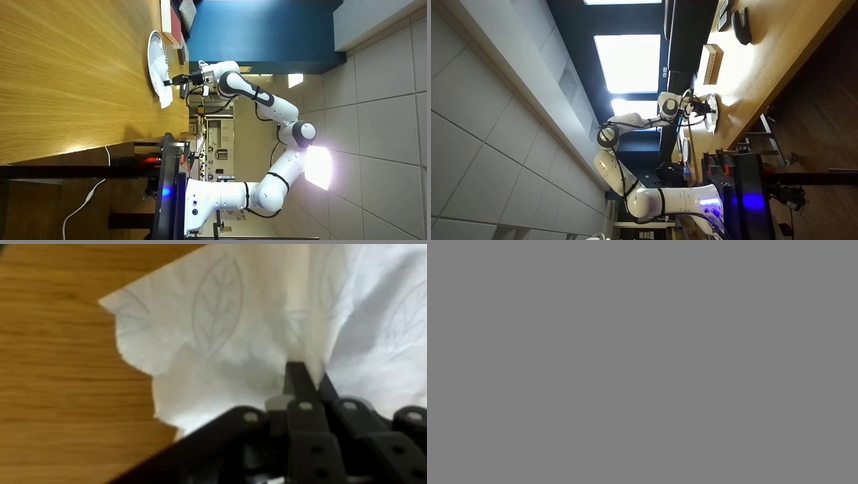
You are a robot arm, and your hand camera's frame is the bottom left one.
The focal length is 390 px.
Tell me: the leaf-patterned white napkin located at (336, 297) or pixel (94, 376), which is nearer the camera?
The leaf-patterned white napkin located at (336, 297).
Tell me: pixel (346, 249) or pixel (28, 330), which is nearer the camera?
Pixel (346, 249).
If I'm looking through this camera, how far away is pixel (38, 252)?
16.0 cm.
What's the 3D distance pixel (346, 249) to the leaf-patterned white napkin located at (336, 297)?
1.8 cm.
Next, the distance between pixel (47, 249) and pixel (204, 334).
7.1 cm.
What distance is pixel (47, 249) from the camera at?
16.0 cm.
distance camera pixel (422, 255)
16.1 cm.
